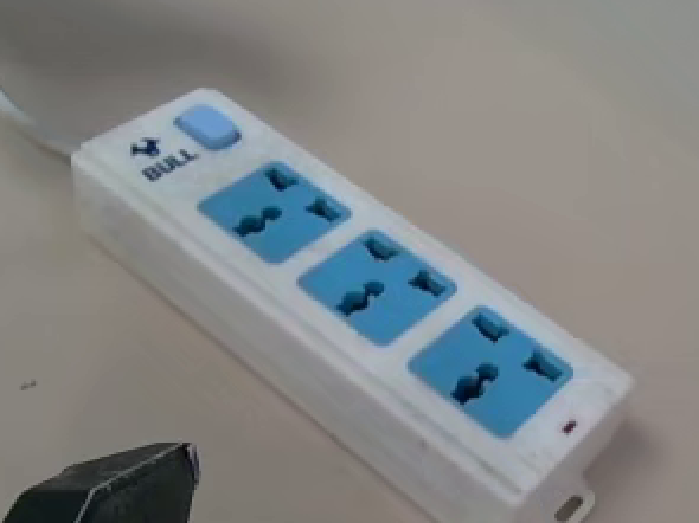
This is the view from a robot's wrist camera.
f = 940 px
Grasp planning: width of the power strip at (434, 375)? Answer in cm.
about 6.3 cm

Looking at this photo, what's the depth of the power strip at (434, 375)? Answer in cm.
about 25.1 cm

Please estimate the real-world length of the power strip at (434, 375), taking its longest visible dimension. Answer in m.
about 0.186 m

